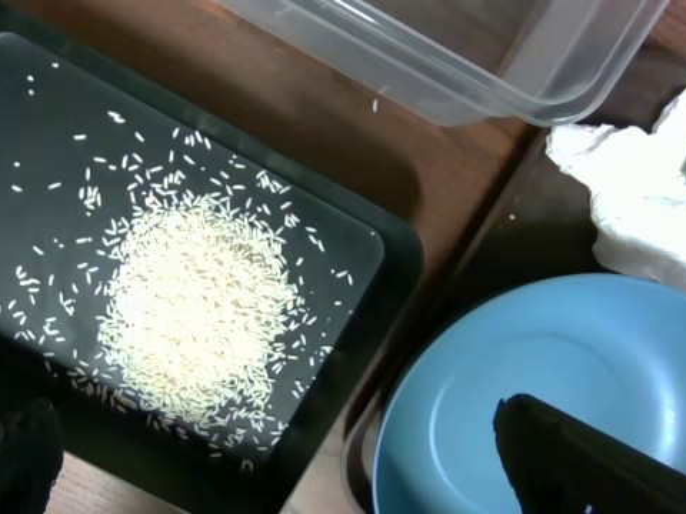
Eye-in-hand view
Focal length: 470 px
How far ahead of the fingertips is the blue bowl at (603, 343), measured along the gripper's pointing direction?
14.0 centimeters in the pointing direction.

How far should the hand move laterally to line up with the blue bowl?
Estimate: 18.5 centimeters to the right.

